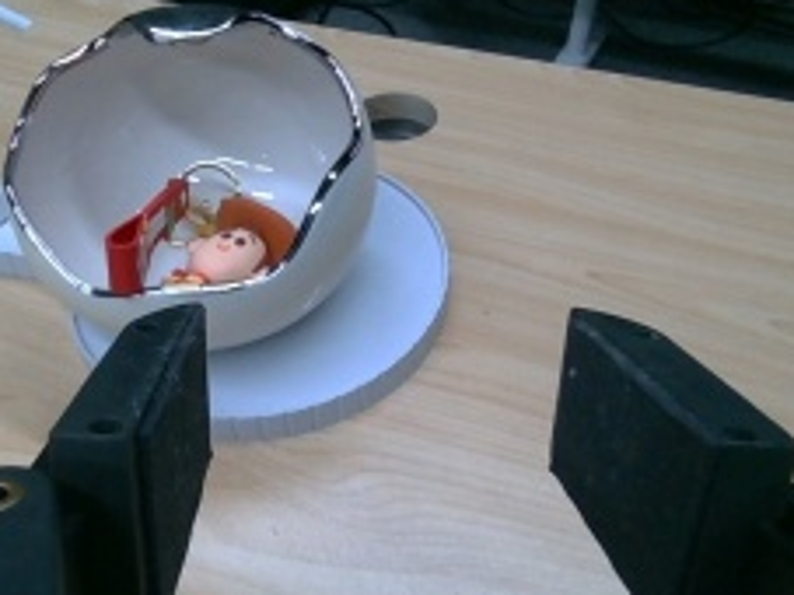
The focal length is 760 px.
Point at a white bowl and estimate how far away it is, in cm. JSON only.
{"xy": [204, 85], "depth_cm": 32.5}
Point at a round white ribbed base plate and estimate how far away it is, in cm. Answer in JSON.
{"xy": [309, 376], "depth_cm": 29.5}
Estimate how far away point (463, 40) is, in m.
1.724
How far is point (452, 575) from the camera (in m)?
0.253
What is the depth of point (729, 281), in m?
0.331
